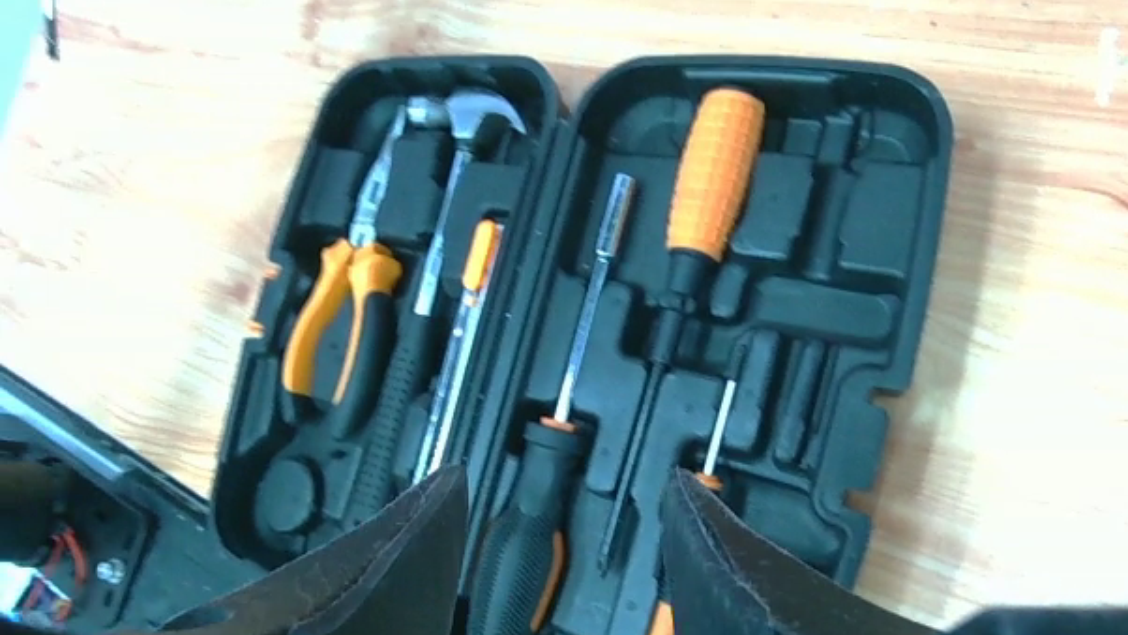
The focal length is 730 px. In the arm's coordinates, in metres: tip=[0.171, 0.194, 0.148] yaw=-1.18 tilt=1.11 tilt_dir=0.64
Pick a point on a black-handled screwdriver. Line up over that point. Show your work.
Black-handled screwdriver: pixel (521, 547)
Going straight down, the gripper lands at: (739, 508)
Gap right in the picture ≈ -0.073 m
Gap up in the picture ≈ -0.015 m
Picture right, in the arm's axes = (cos(yaw), sin(yaw)) = (cos(-1.18), sin(-1.18)) = (0.381, -0.925)
Picture up, in the arm's axes = (-sin(yaw), cos(yaw)) = (0.925, 0.381)
Move = gap right × picture right + gap up × picture up = -0.073 × (0.381, -0.925) + (-0.015) × (0.925, 0.381) = (-0.042, 0.062) m
Goal = tip + move = (0.171, 0.194) + (-0.042, 0.062) = (0.129, 0.256) m
Length of the move = √((-0.042)² + 0.062²) = 0.075 m
Lined up before moving (within 0.02 m)? 0.075 ≥ 0.02, so no
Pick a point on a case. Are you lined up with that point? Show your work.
Case: pixel (881, 117)
Going straight down, the gripper lands at: (739, 508)
Gap right in the picture ≈ 0.061 m
Gap up in the picture ≈ 0.132 m
Picture right, in the arm's axes = (cos(yaw), sin(yaw)) = (cos(-1.18), sin(-1.18)) = (0.381, -0.925)
Picture up, in the arm's axes = (-sin(yaw), cos(yaw)) = (0.925, 0.381)
Move = gap right × picture right + gap up × picture up = 0.061 × (0.381, -0.925) + 0.132 × (0.925, 0.381) = (0.145, -0.006) m
Goal = tip + move = (0.171, 0.194) + (0.145, -0.006) = (0.316, 0.188) m
Length of the move = √(0.145² + (-0.006)²) = 0.145 m
Lined up (within 0.02 m)? 0.145 ≥ 0.02, so no
